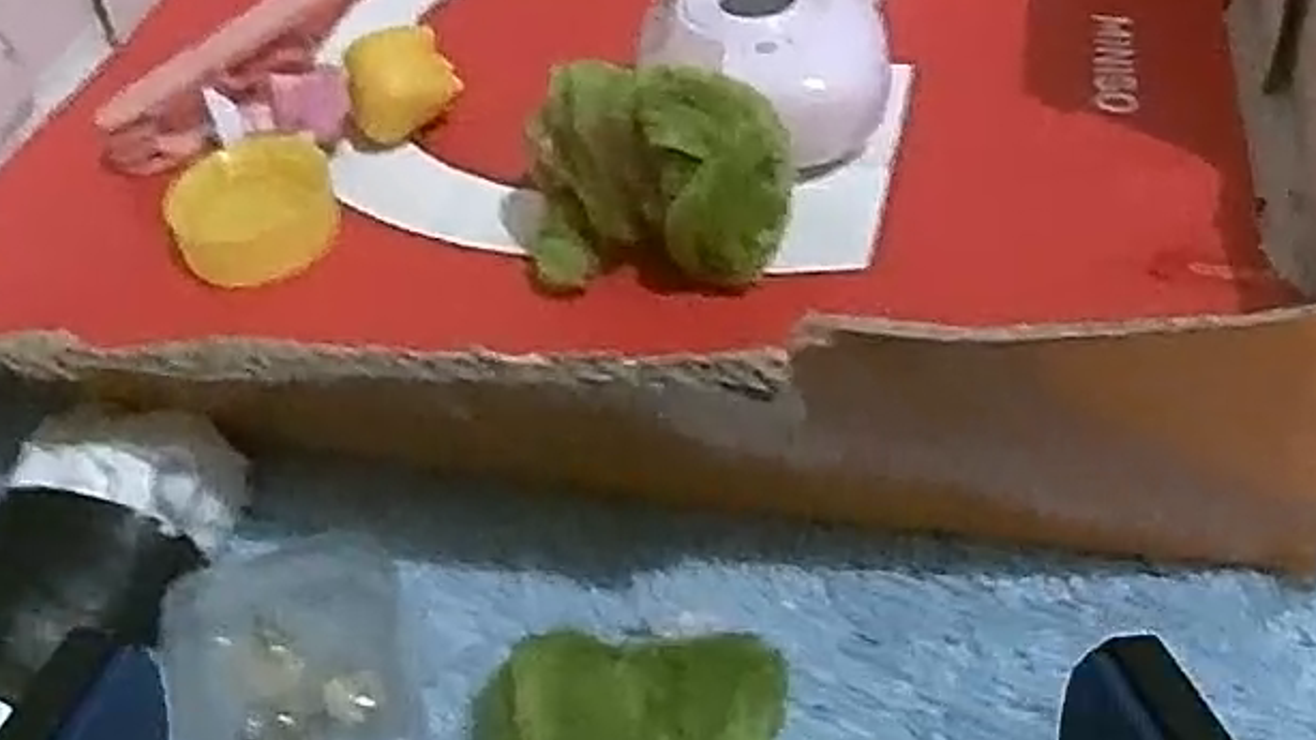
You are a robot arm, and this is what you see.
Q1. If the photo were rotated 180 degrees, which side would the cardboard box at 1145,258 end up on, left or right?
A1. left

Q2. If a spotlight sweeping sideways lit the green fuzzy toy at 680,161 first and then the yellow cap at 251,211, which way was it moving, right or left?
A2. left

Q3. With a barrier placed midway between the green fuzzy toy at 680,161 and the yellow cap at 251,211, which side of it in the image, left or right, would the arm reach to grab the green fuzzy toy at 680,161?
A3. right

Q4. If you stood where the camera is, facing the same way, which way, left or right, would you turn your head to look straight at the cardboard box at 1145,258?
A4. right

